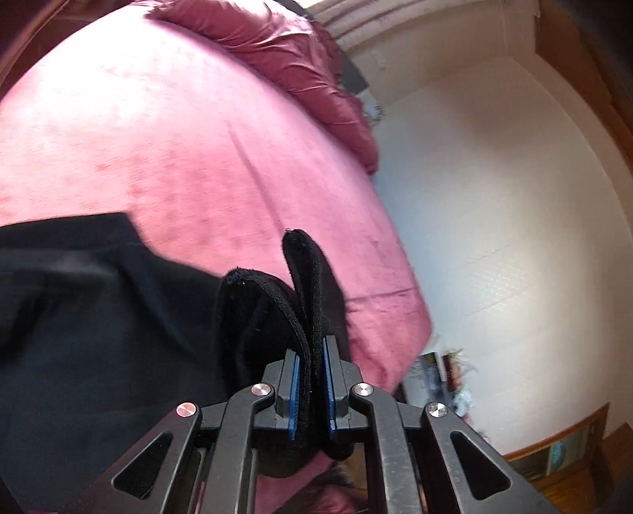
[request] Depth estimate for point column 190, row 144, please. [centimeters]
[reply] 30.2 centimeters.
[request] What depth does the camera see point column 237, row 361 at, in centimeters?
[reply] 14.0 centimeters.
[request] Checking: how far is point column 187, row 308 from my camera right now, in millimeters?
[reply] 212 millimeters.
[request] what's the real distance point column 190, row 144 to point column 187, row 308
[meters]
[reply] 0.258 meters.
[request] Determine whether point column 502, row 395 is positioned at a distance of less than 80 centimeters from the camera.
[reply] No.
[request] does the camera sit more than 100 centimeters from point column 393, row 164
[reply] Yes.
